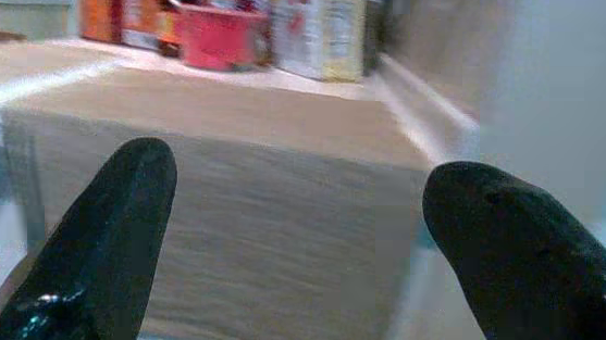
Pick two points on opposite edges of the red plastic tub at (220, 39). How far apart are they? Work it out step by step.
Actual span ≈ 10.9 cm
Opposite edges: (182, 35), (262, 44)
Span in the image = √((262 − 182)² + (44 − 35)²) = 81 px
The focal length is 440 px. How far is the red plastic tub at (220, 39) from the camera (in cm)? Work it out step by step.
Distance = focal length × actual span / span in the image = 440 × 10.9 / 81 = 59.2 cm
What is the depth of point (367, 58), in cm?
69.4
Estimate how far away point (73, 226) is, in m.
0.066
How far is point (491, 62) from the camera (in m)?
0.290
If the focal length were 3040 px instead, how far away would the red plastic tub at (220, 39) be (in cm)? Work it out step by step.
Distance = focal length × actual span / span in the image = 3040 × 10.9 / 81 = 409.1 cm
